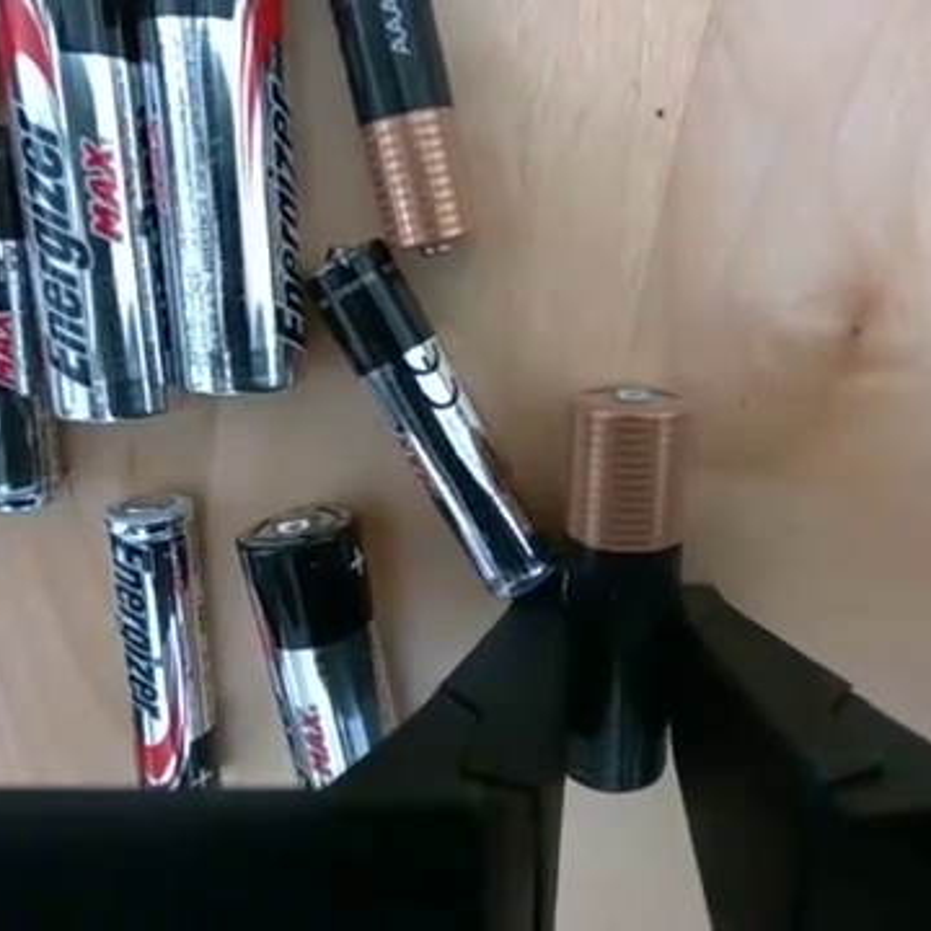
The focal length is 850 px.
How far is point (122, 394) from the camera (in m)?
0.084
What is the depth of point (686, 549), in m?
0.099
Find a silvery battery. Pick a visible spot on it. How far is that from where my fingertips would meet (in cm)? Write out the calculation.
Where the fingertips would meet: pixel (623, 612), depth ≈ 10.9 cm
Silvery battery: pixel (213, 40), depth ≈ 7.5 cm
Ahead = object depth - fingertip depth = 7.5 - 10.9 = -3.4 cm
Right of the fingertips ≈ -4.0 cm
Down from the fingertips ≈ -5.7 cm
Distance = √(ahead² + right² + down²) = √((-3.4)² + (-4.0)² + (-5.7)²) = 7.7 cm
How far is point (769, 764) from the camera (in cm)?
7.0
